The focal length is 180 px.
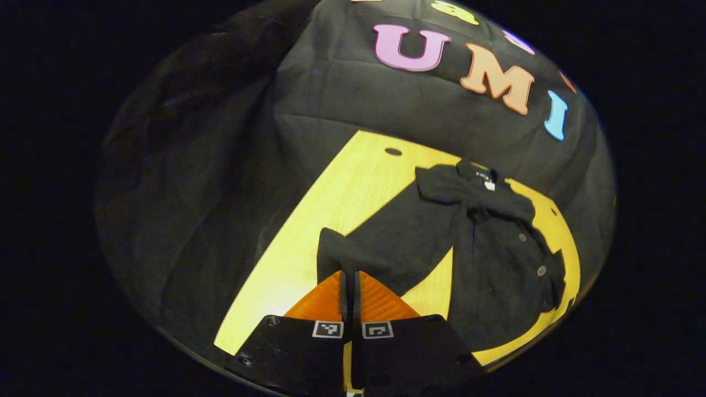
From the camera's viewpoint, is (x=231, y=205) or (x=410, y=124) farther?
(x=410, y=124)

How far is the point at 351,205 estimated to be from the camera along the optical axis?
0.903 ft

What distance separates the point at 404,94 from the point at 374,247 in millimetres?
632

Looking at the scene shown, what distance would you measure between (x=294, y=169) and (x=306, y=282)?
739 millimetres

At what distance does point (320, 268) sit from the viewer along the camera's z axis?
178 millimetres

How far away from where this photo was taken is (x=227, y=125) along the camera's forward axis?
1.265ft

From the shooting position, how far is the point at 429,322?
2.39 inches

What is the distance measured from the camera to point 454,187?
33.3 cm

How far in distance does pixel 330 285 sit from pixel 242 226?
0.60m

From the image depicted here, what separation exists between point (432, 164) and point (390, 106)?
336 mm

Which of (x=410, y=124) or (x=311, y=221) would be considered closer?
(x=311, y=221)

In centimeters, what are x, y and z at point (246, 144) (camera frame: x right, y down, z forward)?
(-38.3, -22.7, 51.0)

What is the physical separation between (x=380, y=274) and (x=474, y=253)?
0.17 m

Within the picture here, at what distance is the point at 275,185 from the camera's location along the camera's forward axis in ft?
2.50

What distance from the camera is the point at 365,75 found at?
0.51 meters

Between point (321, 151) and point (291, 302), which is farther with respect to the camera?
point (321, 151)

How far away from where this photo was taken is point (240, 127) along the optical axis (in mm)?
450

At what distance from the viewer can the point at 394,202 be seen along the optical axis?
0.968ft

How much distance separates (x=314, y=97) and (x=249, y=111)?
0.28 m

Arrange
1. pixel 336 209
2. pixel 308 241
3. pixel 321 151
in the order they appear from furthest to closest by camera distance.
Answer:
pixel 321 151
pixel 336 209
pixel 308 241

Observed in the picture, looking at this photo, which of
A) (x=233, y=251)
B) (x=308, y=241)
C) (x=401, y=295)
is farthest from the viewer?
(x=233, y=251)

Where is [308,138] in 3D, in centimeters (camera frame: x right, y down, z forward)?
(-19.9, -31.3, 71.5)

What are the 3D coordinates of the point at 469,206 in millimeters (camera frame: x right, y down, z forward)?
(228, 13, 288)
